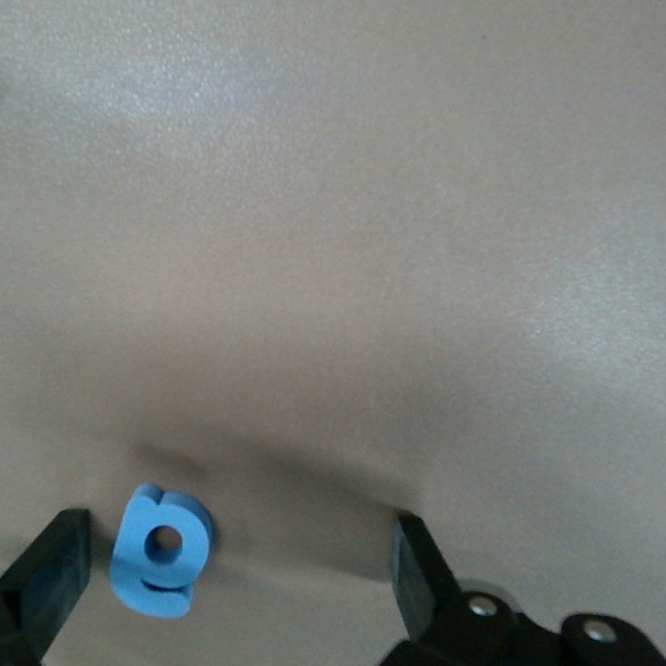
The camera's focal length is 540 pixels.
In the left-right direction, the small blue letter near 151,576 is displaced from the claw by two centimetres to the left.
